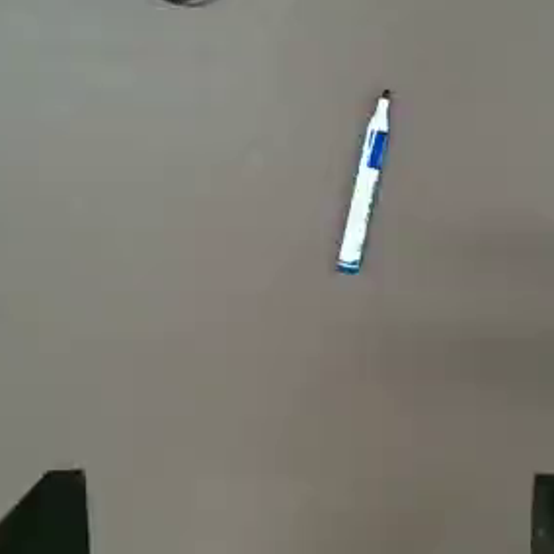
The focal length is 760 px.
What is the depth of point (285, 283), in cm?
57.0
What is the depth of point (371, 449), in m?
0.587
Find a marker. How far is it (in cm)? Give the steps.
Location: (365, 184)
Endpoints: (347, 271), (386, 90)
Span in pixels = √((386 − 347)² + (271 − 90)²) = 185 px
Actual span ≈ 13.5 cm
Depth = focal length × actual span / span in pixels = 760 × 13.5 / 185 = 55.5 cm
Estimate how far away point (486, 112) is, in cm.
55.8
